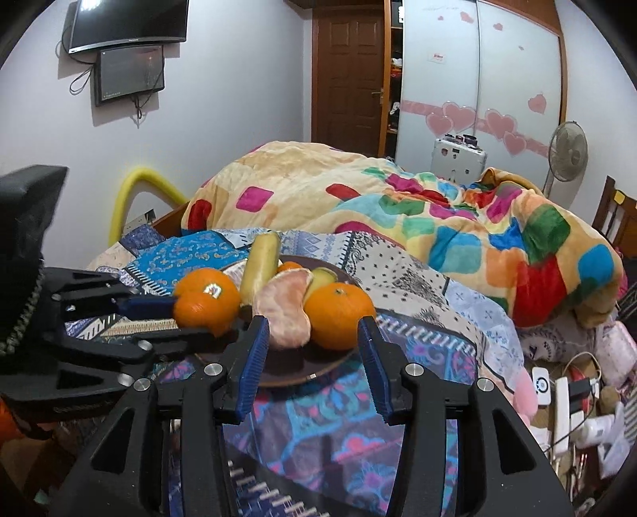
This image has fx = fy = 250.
Input: Pick the nearer of the spot at pixel (227, 360) and the spot at pixel (404, 160).
Output: the spot at pixel (227, 360)
Input: Which one is more distant from the lens: the spot at pixel (161, 372) or the spot at pixel (317, 459)?
Output: the spot at pixel (161, 372)
Input: What's the distance to the spot at pixel (506, 246) from the camera position, in meters? Roughly is fine.
Output: 0.45 meters
Input: The spot at pixel (415, 360) is how far from the camera, in meters? Roughly is fine.
Output: 0.21 meters
Input: The spot at pixel (353, 262) and the spot at pixel (227, 360): distance, in meters? Roughly is fine.
Output: 0.34 meters
Input: what's the real distance the spot at pixel (415, 360) to the spot at pixel (317, 459)
Measure in meters. Roughly is fine.
Output: 0.13 meters
Input: Taking depth into account, what's the distance between the spot at pixel (161, 372) and the spot at pixel (506, 246), in meters? Roughly is fine.
Output: 0.68 meters
Input: Depth estimate for the spot at pixel (353, 262), please. Measure in meters. Roughly is fine.
Output: 0.40 meters
